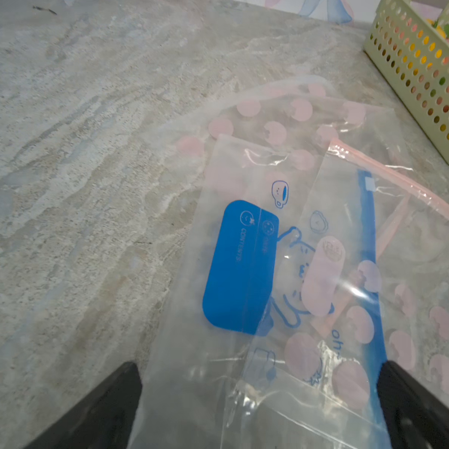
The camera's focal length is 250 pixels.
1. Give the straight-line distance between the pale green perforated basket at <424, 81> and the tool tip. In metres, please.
approximately 0.416 metres
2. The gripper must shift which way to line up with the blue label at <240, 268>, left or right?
left
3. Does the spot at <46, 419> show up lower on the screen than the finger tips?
yes
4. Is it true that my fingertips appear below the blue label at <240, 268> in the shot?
yes
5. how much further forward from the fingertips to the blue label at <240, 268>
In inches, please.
approximately 3.4 inches
